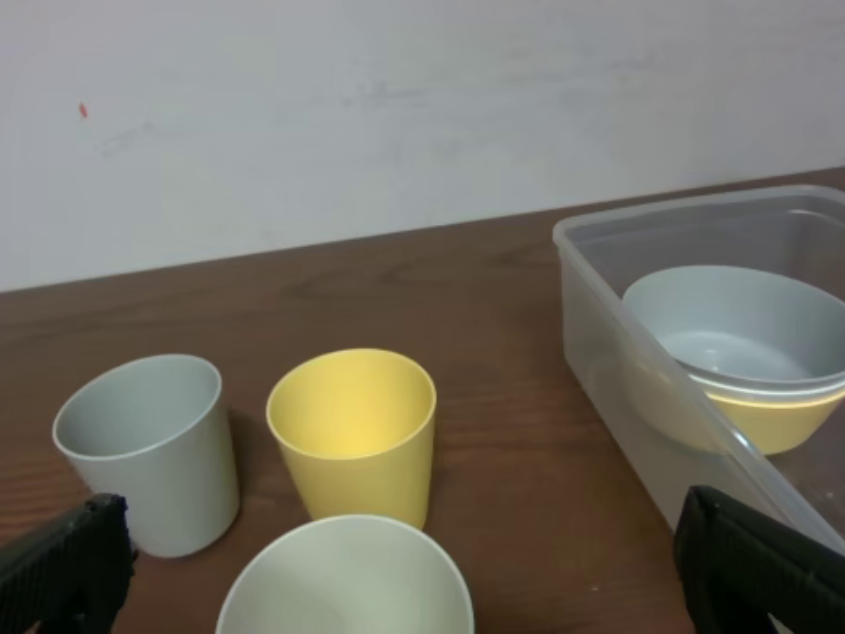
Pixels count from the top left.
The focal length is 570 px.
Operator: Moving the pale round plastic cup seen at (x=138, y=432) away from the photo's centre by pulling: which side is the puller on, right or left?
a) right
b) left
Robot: b
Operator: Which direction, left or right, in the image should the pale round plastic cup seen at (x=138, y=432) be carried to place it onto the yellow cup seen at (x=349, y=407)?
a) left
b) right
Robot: b
